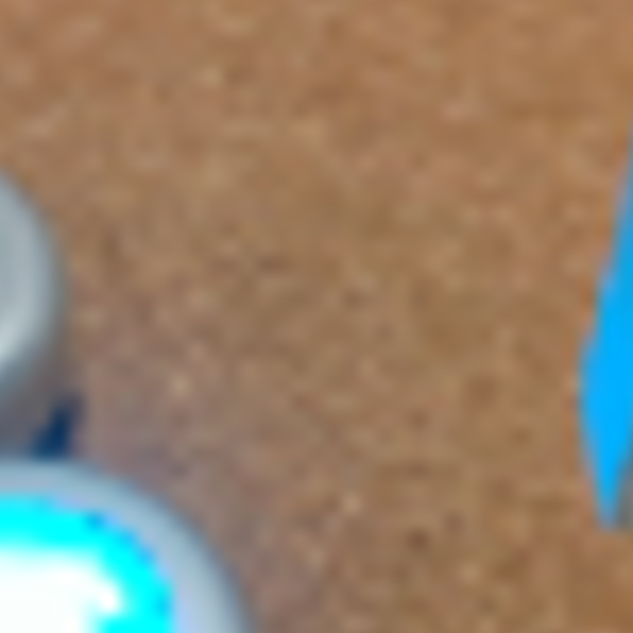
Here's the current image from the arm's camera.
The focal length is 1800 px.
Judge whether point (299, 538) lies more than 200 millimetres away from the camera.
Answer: Yes
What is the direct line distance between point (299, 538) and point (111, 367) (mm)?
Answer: 49 millimetres
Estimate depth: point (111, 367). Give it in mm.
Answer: 316 millimetres
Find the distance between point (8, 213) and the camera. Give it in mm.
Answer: 287 millimetres
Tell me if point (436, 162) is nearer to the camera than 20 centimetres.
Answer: No
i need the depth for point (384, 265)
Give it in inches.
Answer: 13.3 inches
